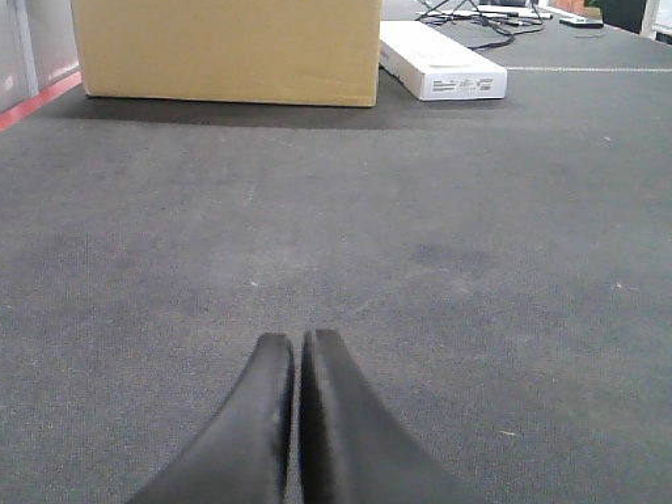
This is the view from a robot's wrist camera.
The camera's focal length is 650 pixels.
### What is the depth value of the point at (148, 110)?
94.4 centimeters

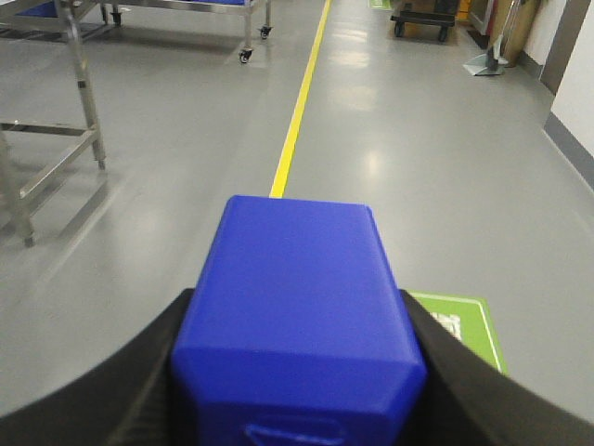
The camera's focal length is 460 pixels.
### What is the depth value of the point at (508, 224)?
190.4 centimeters

